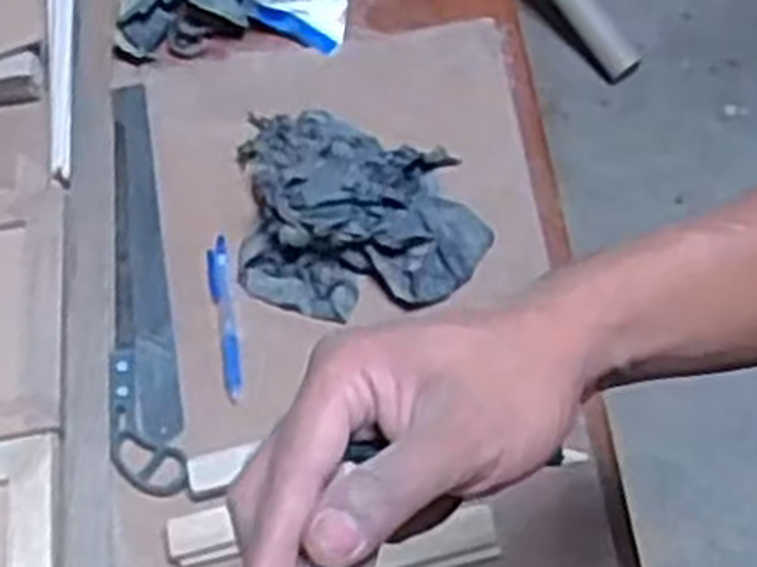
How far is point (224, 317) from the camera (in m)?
0.85
